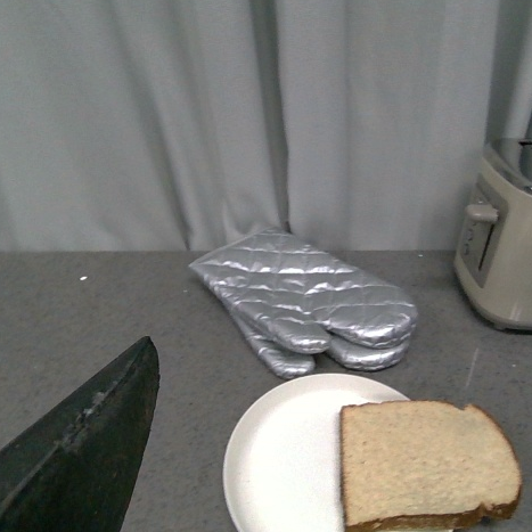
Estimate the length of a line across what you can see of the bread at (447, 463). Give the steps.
True span ≈ 14.2 cm
Endpoints: (341, 467), (517, 461)
Span in the image = √((517 − 341)² + (467 − 461)²) = 176 px
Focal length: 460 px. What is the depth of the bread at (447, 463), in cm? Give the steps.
Distance = focal length × true span / span in the image = 460 × 14.2 / 176 = 37.1 cm
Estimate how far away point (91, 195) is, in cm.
62.3
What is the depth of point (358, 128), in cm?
58.9
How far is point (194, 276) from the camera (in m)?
0.622
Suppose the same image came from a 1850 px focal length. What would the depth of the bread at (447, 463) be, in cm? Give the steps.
Distance = focal length × true span / span in the image = 1850 × 14.2 / 176 = 149.3 cm
